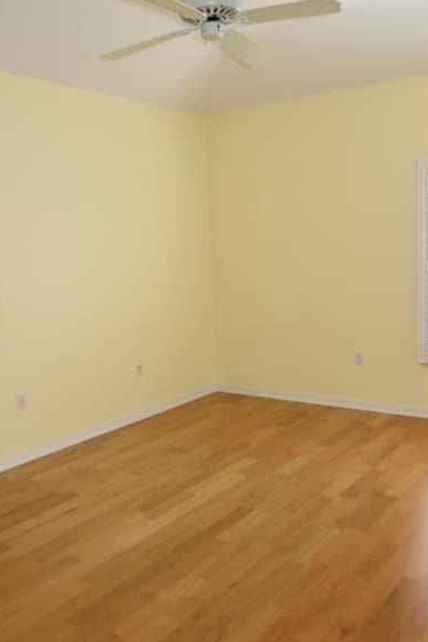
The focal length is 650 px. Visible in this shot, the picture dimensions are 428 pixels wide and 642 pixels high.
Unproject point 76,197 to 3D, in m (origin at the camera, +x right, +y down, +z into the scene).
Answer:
(-1.03, -0.92, 4.95)

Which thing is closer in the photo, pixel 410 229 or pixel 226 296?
pixel 410 229

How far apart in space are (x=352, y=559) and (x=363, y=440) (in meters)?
1.80

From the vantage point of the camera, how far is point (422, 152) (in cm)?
503

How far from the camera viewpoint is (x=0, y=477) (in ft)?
14.2

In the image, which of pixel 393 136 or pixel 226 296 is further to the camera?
pixel 226 296

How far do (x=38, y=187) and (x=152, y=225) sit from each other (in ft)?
4.12

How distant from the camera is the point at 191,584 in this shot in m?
2.87

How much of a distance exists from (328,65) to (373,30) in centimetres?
56

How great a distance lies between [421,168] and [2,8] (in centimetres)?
313

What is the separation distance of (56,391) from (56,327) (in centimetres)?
47

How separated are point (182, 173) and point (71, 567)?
3.87 metres

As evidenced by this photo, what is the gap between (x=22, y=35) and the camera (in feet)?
13.5

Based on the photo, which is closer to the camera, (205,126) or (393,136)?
(393,136)

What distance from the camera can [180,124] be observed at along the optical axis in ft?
19.6

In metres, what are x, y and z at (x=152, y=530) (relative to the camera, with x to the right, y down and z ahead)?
(-0.32, 1.11, 3.43)

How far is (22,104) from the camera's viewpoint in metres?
4.53

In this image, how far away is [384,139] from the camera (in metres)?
5.21

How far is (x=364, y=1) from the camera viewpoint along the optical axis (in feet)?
13.8

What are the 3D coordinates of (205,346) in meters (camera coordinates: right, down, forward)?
(-0.08, 0.25, 6.34)

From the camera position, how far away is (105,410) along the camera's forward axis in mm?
5261
